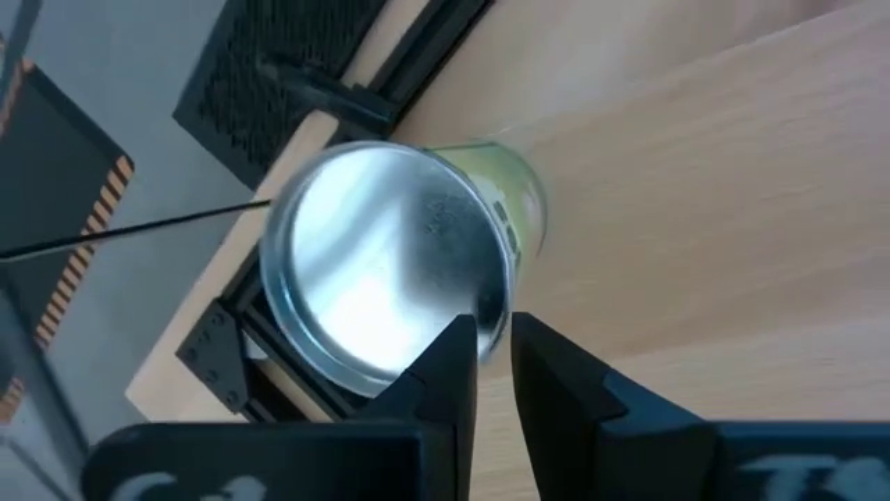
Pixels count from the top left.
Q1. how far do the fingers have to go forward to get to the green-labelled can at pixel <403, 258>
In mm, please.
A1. Around 23 mm forward.

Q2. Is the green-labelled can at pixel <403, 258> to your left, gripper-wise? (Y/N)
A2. Y

